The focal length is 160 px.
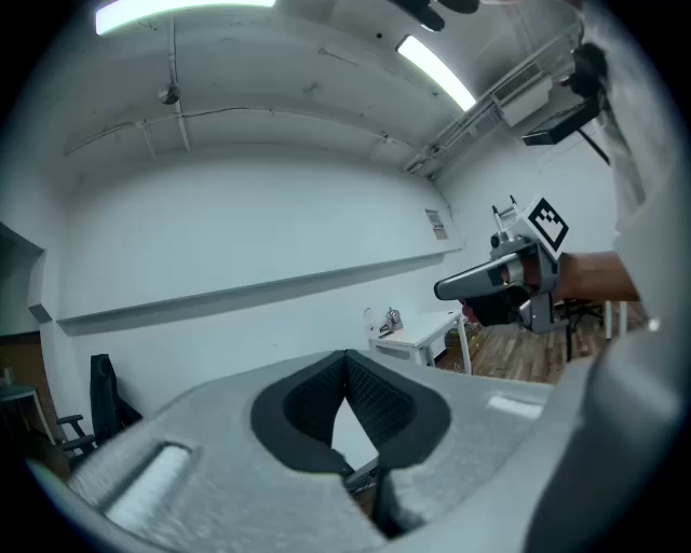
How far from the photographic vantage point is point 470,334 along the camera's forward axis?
6.609 feet

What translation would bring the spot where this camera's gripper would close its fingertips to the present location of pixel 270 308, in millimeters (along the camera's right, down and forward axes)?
(-610, 210, 1112)

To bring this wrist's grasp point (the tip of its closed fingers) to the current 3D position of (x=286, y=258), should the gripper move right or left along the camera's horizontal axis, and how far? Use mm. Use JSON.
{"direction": "left", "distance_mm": 477}

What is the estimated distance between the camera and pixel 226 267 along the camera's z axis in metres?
1.019

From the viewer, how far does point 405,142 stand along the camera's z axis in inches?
76.27

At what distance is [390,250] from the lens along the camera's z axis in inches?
70.52

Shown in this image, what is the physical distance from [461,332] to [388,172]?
2.453 meters

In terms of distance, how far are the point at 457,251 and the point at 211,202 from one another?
3768 millimetres

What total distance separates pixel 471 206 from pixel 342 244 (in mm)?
2875

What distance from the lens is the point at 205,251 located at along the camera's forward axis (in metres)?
0.975

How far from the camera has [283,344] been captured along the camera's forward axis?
1193mm

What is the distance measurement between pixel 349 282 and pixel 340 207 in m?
0.787

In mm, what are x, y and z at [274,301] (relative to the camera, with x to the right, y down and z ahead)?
(-575, 214, 1248)

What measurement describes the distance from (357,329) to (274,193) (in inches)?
58.96

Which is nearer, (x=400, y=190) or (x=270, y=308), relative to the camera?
(x=270, y=308)

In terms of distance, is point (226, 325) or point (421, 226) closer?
point (226, 325)

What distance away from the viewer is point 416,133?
182.9 cm

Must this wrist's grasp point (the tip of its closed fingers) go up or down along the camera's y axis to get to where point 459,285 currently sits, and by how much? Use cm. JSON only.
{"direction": "up", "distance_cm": 4.1}

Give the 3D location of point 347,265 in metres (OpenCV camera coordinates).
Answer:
(0.011, -0.094, 1.477)

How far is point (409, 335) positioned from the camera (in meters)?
1.279

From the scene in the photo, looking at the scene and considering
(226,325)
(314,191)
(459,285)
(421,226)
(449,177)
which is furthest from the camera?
(449,177)

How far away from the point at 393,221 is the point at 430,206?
1.230 metres

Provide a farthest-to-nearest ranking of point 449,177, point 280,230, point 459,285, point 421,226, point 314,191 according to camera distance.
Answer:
1. point 449,177
2. point 421,226
3. point 314,191
4. point 280,230
5. point 459,285

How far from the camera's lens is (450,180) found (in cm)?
279.0

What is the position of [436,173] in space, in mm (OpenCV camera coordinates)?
(1974, -2226, 2945)

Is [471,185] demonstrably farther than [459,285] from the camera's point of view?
Yes

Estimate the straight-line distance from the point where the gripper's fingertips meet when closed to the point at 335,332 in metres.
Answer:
1.381
